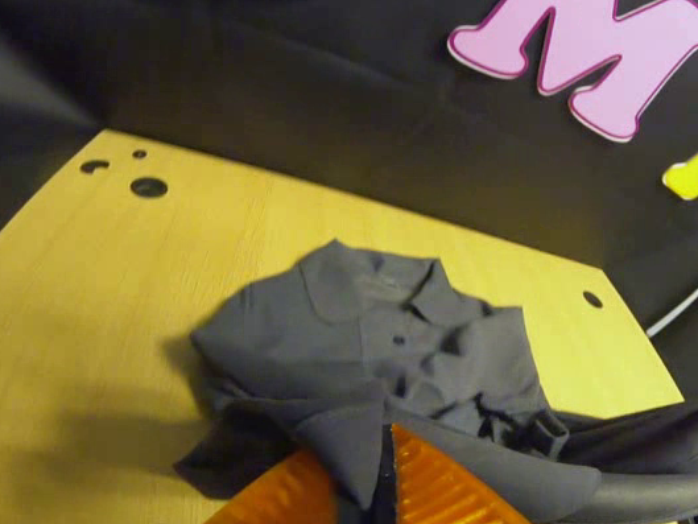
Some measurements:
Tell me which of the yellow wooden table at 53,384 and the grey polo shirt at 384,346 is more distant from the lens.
the grey polo shirt
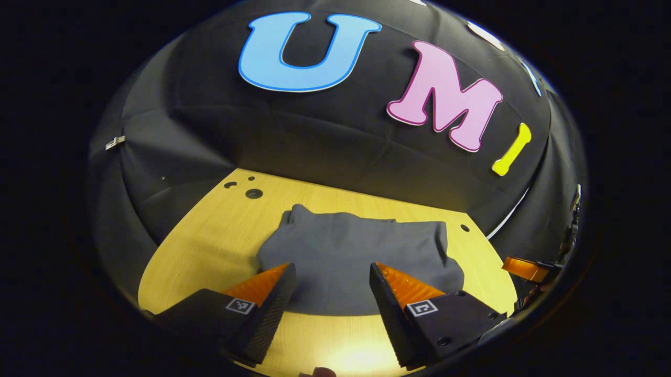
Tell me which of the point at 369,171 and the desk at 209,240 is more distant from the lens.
the point at 369,171
